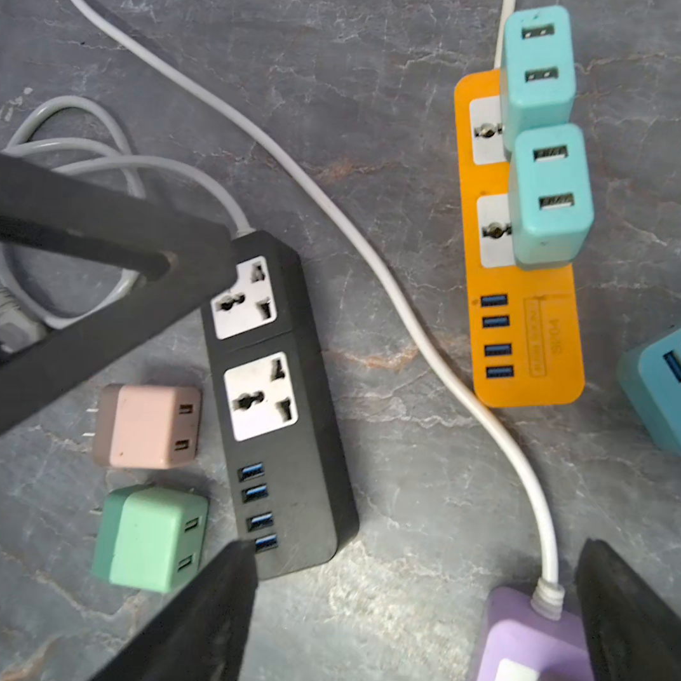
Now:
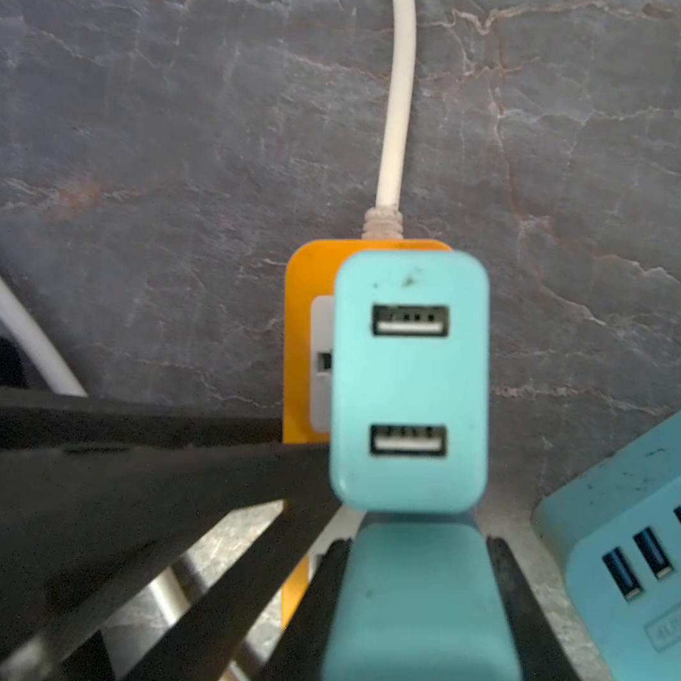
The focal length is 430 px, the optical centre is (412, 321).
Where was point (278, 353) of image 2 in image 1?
[453, 258]
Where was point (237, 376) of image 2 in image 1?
[427, 272]
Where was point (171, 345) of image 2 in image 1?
[388, 254]
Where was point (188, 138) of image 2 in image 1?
[404, 138]
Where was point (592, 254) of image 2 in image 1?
[657, 201]
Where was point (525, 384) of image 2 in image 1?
[612, 280]
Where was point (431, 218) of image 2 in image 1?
hidden
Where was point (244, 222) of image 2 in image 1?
[435, 184]
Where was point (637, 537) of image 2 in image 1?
out of view
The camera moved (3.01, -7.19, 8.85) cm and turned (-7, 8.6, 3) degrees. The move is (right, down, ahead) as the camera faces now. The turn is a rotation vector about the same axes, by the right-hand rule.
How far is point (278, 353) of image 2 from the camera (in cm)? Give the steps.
Match in image 1: (453, 258)
Lens distortion: small
Without the rotation = (453, 258) rotated by (7, -8.6, -3) degrees = (384, 203)
Disparity in y = 203 - 353 = -150 px
Pixels from centre = 203 - 321 = -118 px
Depth = (focal length × move down - pixels from centre × move ahead) / disparity = (430 × (-7.19) - (-118) × 8.85) / (-150) = (-3091.7 - (-1044.3)) / (-150) = -2047.4 / (-150) = 13.6 cm
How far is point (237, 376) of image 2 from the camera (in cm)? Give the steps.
Match in image 1: (427, 272)
Lens distortion: small
Without the rotation = (427, 272) rotated by (7, -8.6, -3) degrees = (358, 218)
Disparity in y = 218 - 376 = -158 px
Pixels from centre = 218 - 321 = -103 px
Depth = (focal length × move down - pixels from centre × move ahead) / disparity = (430 × (-7.19) - (-103) × 8.85) / (-158) = (-3091.7 - (-911.55)) / (-158) = -2180.15 / (-158) = 13.8 cm
